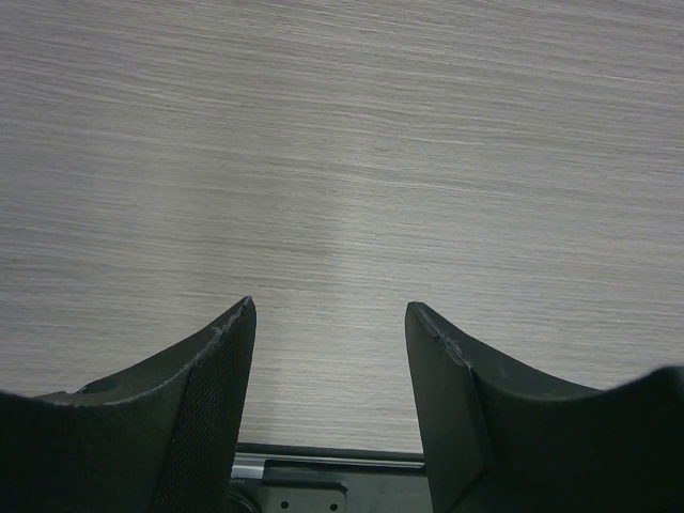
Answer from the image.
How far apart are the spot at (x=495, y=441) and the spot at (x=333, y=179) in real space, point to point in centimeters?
Roughly 27.8 cm.
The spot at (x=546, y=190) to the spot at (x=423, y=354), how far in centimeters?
Roughly 28.1 cm.
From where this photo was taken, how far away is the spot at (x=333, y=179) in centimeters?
Roughly 33.0 cm.
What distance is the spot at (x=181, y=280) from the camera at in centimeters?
Roughly 32.5 cm.
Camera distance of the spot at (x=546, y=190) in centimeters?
Roughly 34.6 cm.
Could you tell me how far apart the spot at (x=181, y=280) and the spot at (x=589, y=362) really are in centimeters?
Roughly 34.9 cm.
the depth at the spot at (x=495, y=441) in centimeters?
Roughly 6.9 cm.
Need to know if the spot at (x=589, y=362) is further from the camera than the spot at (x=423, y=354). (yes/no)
Yes.
